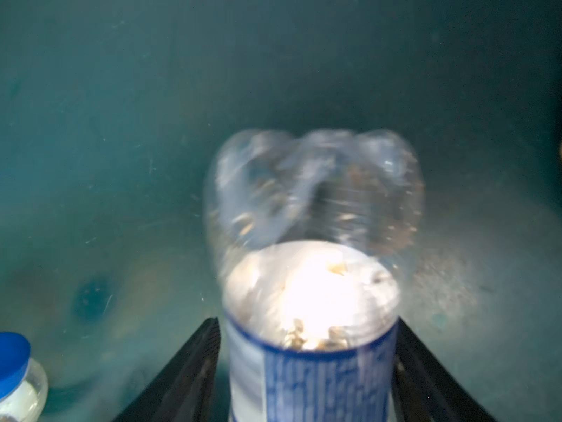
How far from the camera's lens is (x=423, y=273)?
0.103m

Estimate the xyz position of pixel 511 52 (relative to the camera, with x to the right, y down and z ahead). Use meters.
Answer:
(0.083, -0.053, 0.078)

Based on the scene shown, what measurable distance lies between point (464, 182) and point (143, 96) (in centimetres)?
14.8

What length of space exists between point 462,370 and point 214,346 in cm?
11.4

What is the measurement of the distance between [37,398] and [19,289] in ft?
0.227

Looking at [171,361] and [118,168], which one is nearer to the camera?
[171,361]

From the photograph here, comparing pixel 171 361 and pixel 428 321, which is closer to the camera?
pixel 171 361

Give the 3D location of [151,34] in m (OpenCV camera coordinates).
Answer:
(-0.059, -0.075, 0.107)

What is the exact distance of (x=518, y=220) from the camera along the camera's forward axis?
0.090m

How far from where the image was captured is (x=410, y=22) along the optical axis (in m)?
0.083

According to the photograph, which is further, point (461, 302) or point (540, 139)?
point (461, 302)

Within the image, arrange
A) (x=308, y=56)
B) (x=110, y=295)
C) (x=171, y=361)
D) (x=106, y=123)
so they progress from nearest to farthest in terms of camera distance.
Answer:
(x=171, y=361)
(x=308, y=56)
(x=106, y=123)
(x=110, y=295)

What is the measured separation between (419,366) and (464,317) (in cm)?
5.9

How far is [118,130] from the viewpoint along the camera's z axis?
0.123 metres

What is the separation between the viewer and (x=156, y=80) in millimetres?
111

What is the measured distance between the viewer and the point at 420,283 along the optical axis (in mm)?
105

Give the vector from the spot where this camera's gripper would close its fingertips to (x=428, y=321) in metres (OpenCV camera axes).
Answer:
(0.059, 0.001, 0.012)

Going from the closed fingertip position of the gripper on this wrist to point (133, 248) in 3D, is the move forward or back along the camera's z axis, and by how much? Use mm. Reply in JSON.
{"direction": "forward", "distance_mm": 41}

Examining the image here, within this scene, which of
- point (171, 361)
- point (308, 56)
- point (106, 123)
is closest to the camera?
point (171, 361)

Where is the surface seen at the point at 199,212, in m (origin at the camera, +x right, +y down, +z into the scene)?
(-0.041, 0.000, 0.123)

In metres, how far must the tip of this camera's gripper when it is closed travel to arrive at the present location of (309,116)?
0.085

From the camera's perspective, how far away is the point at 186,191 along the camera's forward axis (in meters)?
0.121

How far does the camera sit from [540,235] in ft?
0.293

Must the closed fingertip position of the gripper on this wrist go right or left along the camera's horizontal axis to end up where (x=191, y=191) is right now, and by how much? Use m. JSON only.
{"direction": "left", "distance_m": 0.054}

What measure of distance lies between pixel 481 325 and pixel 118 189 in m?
0.187

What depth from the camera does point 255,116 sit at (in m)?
0.104

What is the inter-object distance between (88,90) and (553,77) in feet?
0.651
